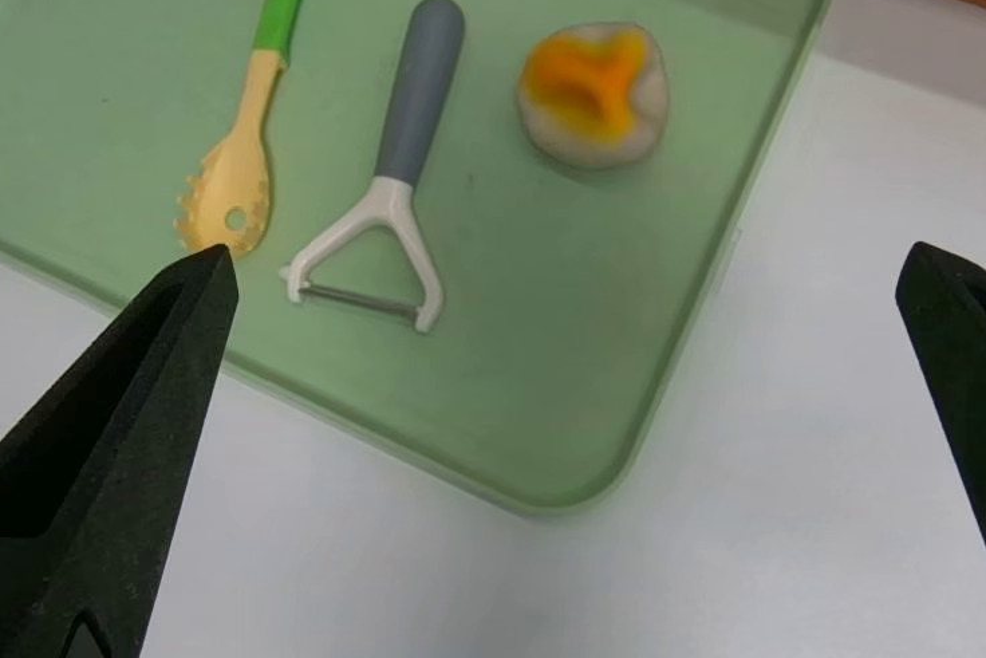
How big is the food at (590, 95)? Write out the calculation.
Physical size ≈ 5.8 cm
Endpoints: (517, 95), (667, 95)
Apparent size = 667 − 517 = 150 px
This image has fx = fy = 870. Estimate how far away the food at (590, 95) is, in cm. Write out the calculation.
Distance = focal length × physical size / apparent size = 870 × 5.8 / 150 = 33.6 cm
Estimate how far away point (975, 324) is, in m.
0.097
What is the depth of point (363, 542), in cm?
34.1
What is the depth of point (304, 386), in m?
0.359
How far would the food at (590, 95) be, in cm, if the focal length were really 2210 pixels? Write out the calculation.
Distance = focal length × physical size / apparent size = 2210 × 5.8 / 150 = 85.5 cm
